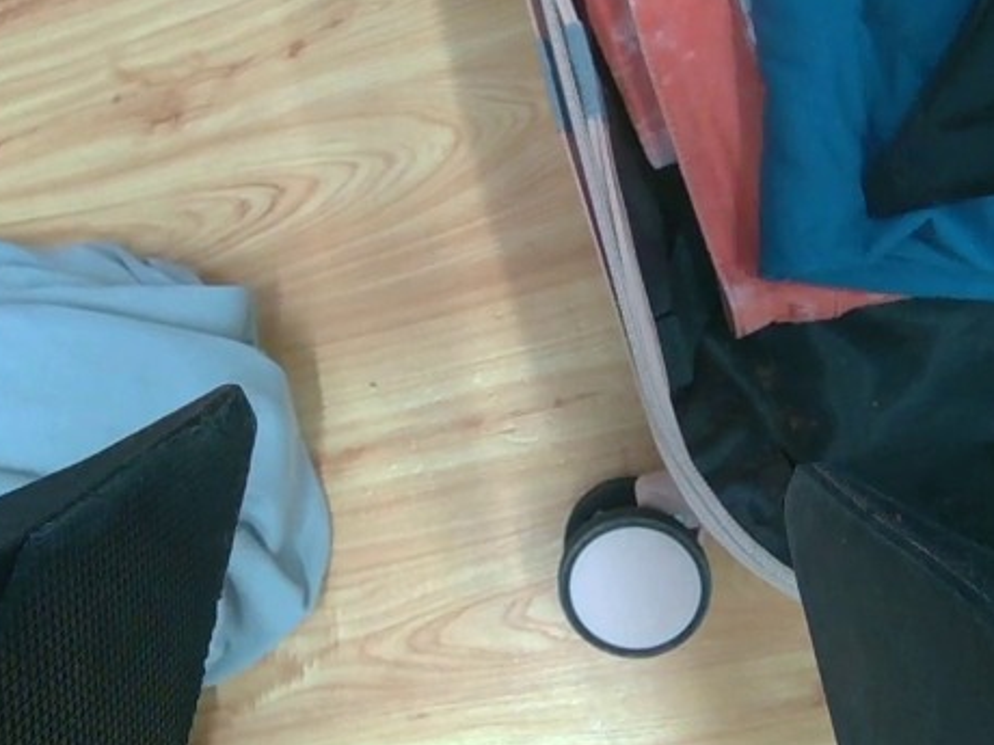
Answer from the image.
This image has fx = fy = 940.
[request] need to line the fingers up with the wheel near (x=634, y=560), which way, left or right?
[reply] The wheel near (x=634, y=560) lies to the gripper's right.
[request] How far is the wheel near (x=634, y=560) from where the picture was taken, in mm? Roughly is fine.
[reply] In camera coordinates, the wheel near (x=634, y=560) has a depth of 330 mm.
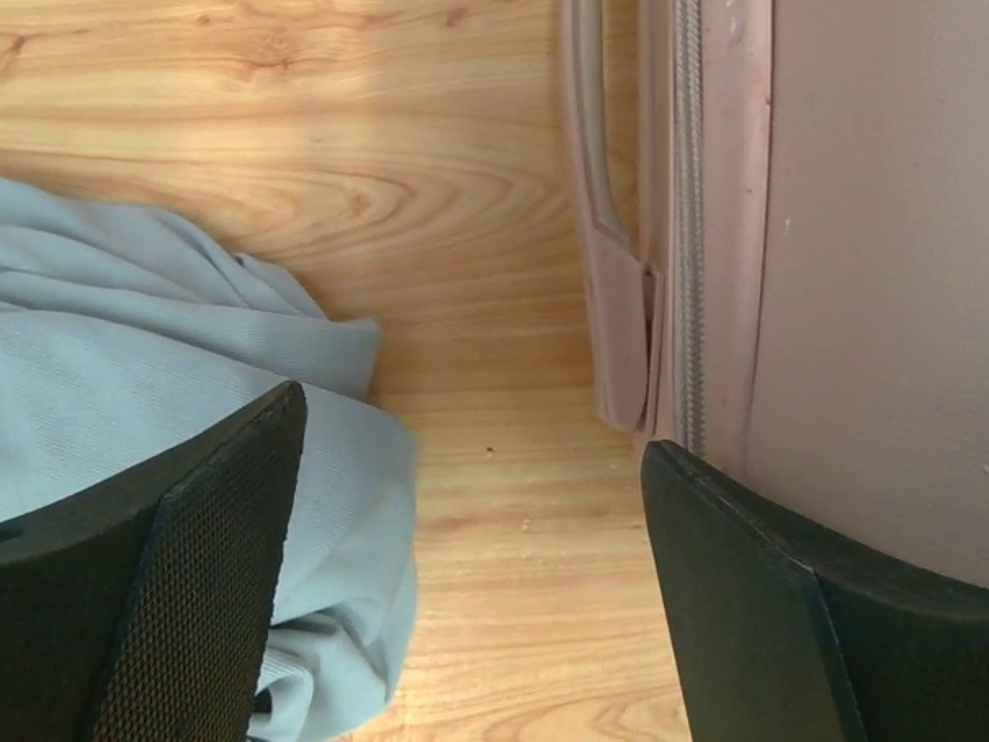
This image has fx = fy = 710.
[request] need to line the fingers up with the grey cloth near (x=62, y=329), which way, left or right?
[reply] The grey cloth near (x=62, y=329) lies to the gripper's left.
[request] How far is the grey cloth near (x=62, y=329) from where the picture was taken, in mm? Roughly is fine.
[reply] In camera coordinates, the grey cloth near (x=62, y=329) has a depth of 185 mm.
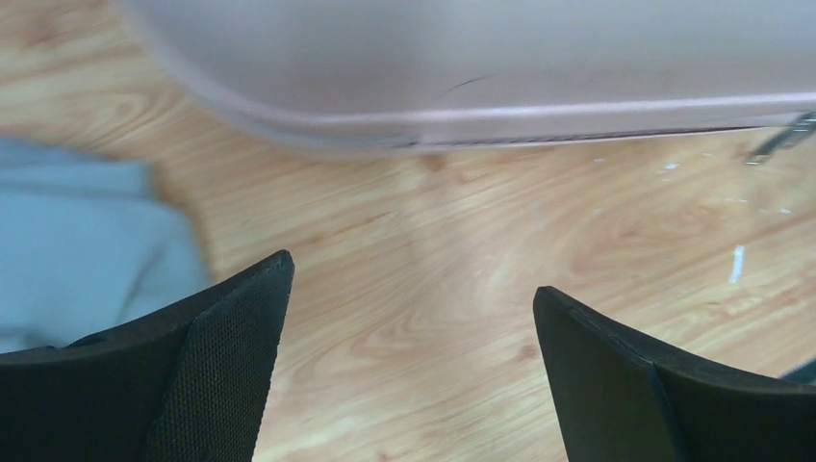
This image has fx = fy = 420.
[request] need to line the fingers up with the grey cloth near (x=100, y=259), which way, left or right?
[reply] The grey cloth near (x=100, y=259) lies to the gripper's left.
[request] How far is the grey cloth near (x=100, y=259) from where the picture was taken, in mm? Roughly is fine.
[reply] In camera coordinates, the grey cloth near (x=100, y=259) has a depth of 201 mm.
